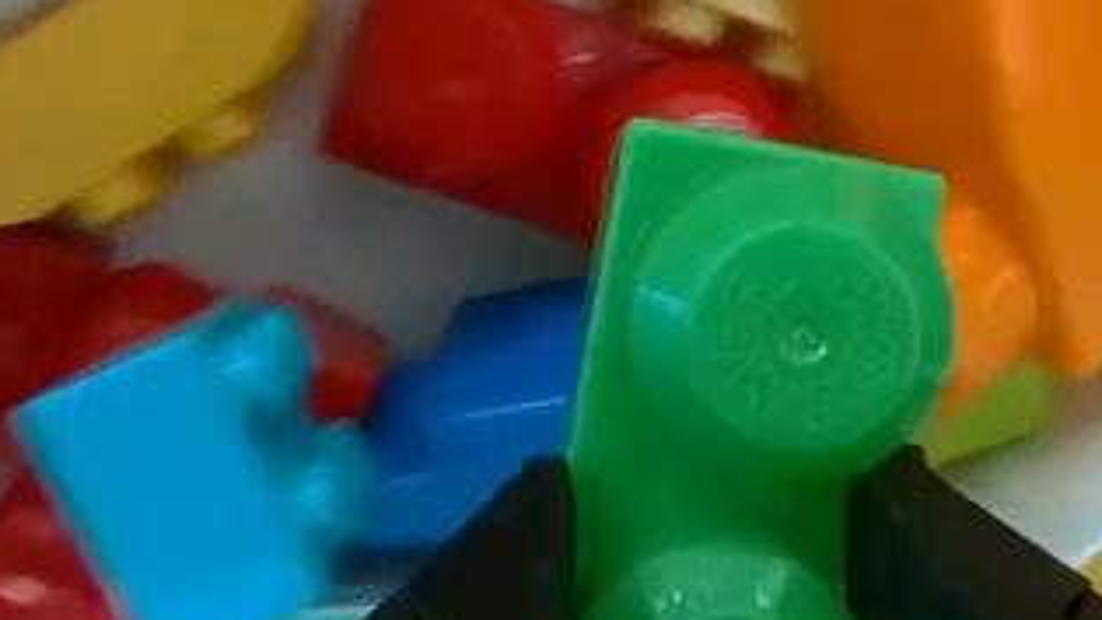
If the robot picked up the green block at pixel (767, 331), which horizontal direction would it need to carry it to reach the blue block at pixel (208, 488)?
left

Does the blue block at pixel (208, 488) measure over 4 centimetres across? True or false?
false

Relative to the green block at pixel (767, 331), is the blue block at pixel (208, 488) up or down in the image?
down

